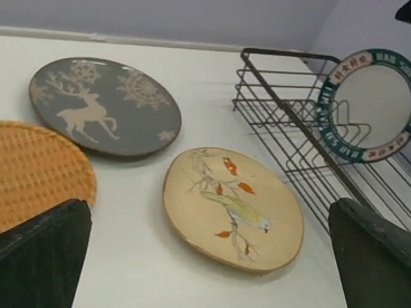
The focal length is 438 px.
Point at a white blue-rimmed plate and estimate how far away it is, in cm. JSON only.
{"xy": [371, 104], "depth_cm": 66.7}
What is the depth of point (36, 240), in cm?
10.9
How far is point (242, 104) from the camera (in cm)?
79.5
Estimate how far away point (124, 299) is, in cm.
43.5
